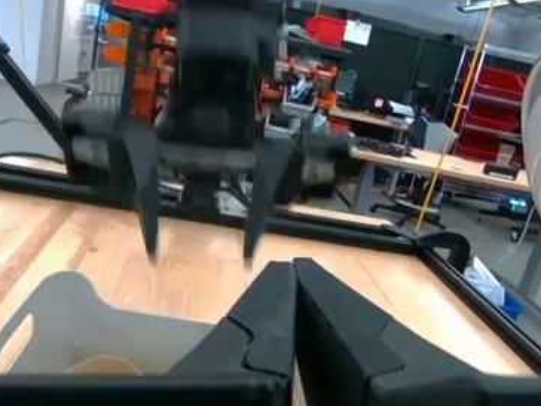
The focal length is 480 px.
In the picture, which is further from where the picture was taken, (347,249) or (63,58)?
(63,58)

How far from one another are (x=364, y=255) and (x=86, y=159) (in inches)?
20.17

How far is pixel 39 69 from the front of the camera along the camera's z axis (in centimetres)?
456.7

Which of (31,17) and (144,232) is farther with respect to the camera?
(31,17)

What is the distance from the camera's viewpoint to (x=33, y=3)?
14.569ft

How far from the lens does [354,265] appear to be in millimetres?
688

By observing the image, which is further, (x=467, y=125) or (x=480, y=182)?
(x=467, y=125)

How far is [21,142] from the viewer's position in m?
3.066

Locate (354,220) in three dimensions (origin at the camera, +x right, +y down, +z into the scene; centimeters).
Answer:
(14.6, 3.1, 85.6)

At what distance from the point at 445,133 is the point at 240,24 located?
381.9 centimetres

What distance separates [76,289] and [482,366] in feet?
1.334

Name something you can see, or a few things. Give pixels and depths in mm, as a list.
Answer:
- bin [61, 319]: 332 mm

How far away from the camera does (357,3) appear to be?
455.7cm

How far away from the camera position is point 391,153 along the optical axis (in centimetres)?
251.7

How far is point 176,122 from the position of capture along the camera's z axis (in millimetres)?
309

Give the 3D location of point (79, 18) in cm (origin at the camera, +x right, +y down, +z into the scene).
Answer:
(-186.9, -180.2, 456.7)

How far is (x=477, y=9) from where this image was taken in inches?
187.65

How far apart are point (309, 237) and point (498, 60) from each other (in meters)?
4.676
